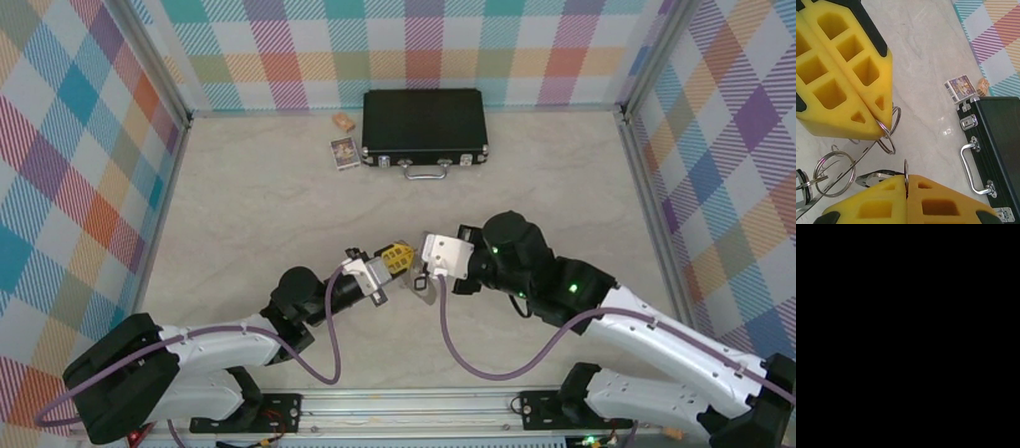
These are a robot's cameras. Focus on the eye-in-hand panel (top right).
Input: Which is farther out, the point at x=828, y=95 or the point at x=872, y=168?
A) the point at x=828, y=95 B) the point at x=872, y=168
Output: B
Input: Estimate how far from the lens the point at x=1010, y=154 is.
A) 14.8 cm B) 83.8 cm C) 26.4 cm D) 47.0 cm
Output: D
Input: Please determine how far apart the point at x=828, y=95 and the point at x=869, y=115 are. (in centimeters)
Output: 2.0 cm
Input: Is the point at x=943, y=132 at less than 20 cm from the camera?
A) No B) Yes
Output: A
